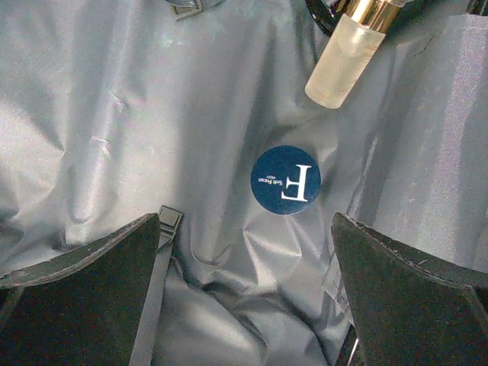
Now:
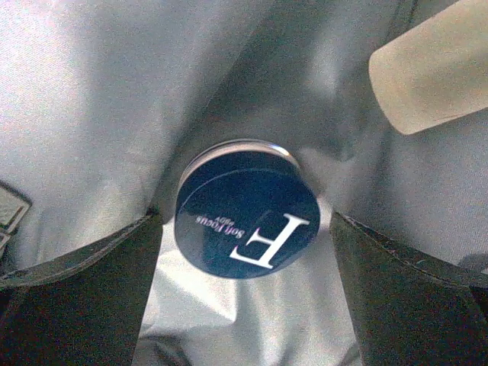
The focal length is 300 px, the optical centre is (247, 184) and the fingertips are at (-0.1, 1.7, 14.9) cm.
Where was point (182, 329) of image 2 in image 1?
[276, 283]
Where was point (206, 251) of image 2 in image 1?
[270, 198]
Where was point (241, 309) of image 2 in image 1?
[301, 244]
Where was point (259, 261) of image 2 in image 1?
[298, 198]
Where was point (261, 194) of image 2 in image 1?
[282, 158]
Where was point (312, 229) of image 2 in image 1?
[316, 170]
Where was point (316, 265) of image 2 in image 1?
[328, 204]
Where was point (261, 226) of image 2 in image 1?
[288, 175]
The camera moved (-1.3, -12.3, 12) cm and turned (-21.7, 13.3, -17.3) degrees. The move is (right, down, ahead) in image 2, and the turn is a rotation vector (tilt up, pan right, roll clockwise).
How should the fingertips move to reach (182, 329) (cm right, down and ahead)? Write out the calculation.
In image 1: (276, 283)
Lens distortion: small
Without the rotation = (276, 283) rotated by (21.7, -13.3, 17.3) degrees = (194, 161)
Shift in y = 161 − 329 = -168 px
Pixels from centre = 161 − 184 = -23 px
Depth = (focal length × move down − pixels from centre × move ahead) ÷ shift = (300 × (-12.3) − (-23) × 12) ÷ (-168) = (-3690 − (-276)) ÷ (-168) = -3414 ÷ (-168) = 20.3 cm
Right of the camera = (x − centre x) × depth ÷ focal length = (182 − 247) × 20.3 ÷ 300 = -4.4 cm
Down from the camera = (y − centre y) × depth ÷ focal length = (329 − 184) × 20.3 ÷ 300 = 9.8 cm
Offset = (right, down, depth) − fingertips = (-4.4, 9.8, 20.3) − (-0.1, 1.7, 14.9) = (-4.3, 8.1, 5.4) cm
Between the fingers? no
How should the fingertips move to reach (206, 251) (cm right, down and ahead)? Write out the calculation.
In image 1: (270, 198)
Lens distortion: small
Without the rotation = (270, 198) rotated by (21.7, -13.3, 17.3) degrees = (212, 77)
Shift in y = 77 − 251 = -174 px
Pixels from centre = 77 − 184 = -107 px
Depth = (focal length × move down − pixels from centre × move ahead) ÷ shift = (300 × (-12.3) − (-107) × 12) ÷ (-174) = (-3690 − (-1284)) ÷ (-174) = -2406 ÷ (-174) = 13.8 cm
Right of the camera = (x − centre x) × depth ÷ focal length = (206 − 247) × 13.8 ÷ 300 = -1.9 cm
Down from the camera = (y − centre y) × depth ÷ focal length = (251 − 184) × 13.8 ÷ 300 = 3.1 cm
Offset = (right, down, depth) − fingertips = (-1.9, 3.1, 13.8) − (-0.1, 1.7, 14.9) = (-1.8, 1.4, -1.1) cm
Between the fingers? yes
